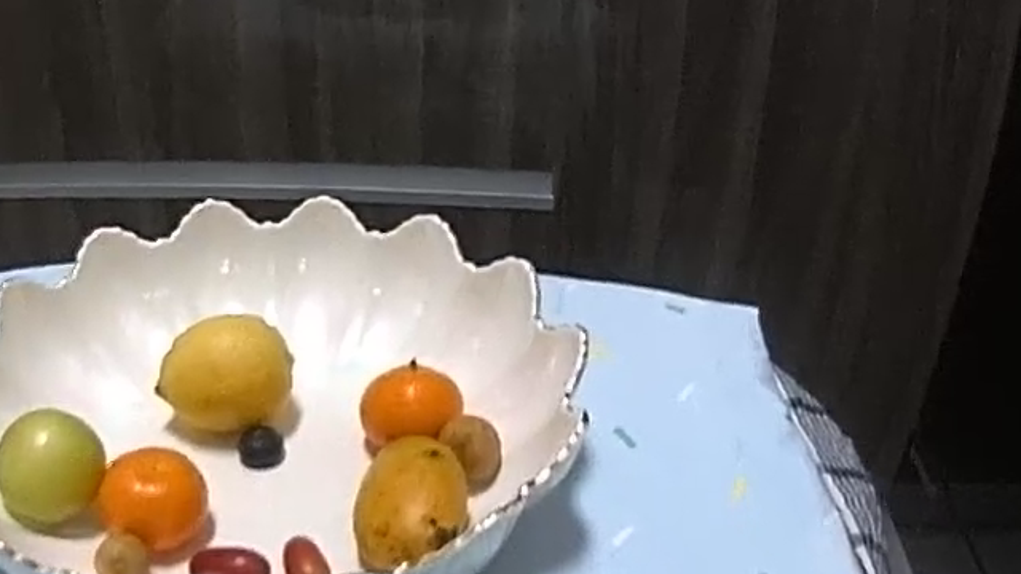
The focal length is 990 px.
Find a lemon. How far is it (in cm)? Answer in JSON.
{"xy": [225, 373], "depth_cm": 43.7}
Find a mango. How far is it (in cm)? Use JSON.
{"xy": [409, 501], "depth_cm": 37.0}
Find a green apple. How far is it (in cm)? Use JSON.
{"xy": [50, 469], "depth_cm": 38.3}
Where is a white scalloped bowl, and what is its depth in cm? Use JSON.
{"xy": [289, 267], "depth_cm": 52.3}
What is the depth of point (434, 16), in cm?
77.1
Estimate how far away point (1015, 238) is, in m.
0.69
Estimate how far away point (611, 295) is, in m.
0.57
